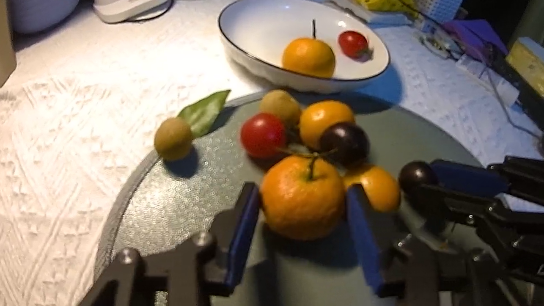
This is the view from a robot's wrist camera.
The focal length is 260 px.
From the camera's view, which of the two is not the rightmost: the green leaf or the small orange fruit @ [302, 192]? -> the green leaf
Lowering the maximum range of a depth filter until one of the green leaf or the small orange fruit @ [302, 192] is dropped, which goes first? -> the green leaf
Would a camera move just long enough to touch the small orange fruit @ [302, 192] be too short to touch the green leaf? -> yes
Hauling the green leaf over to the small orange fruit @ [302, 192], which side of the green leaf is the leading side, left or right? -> right
